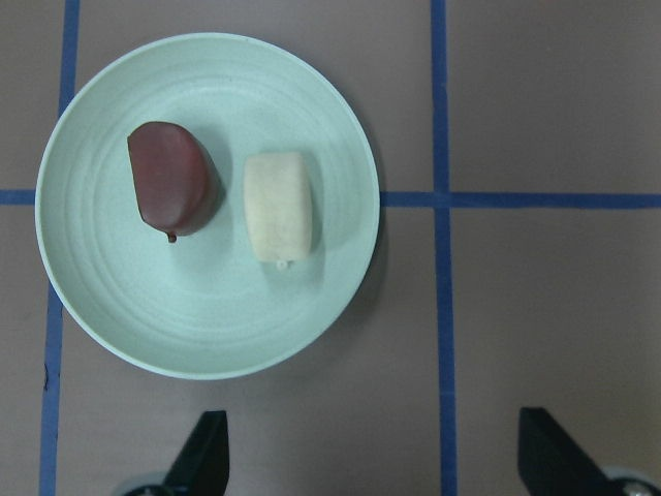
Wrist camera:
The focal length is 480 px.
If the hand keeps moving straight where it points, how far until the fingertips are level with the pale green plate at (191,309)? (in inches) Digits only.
5.2
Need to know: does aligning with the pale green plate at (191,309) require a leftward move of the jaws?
yes
